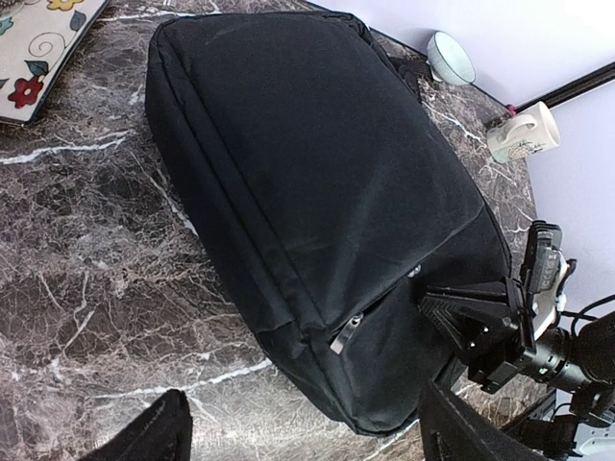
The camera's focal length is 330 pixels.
In my own camera frame, to point at the bag at (323,189) I have to go up.
The lateral shift required before the jaws line up with the floral patterned tile at (39,38) is 0.282 metres left.
The horizontal offset in the image from the tool tip to the bag at (323,189) is 0.014 metres right.
Ignoring sideways offset, the bag at (323,189) is ahead of the fingertips along the tool axis by 0.167 metres.
In the gripper's camera frame, the direction toward the floral patterned tile at (39,38) is up.
In the gripper's forward direction, the gap from the tips to the floral patterned tile at (39,38) measures 0.233 metres.
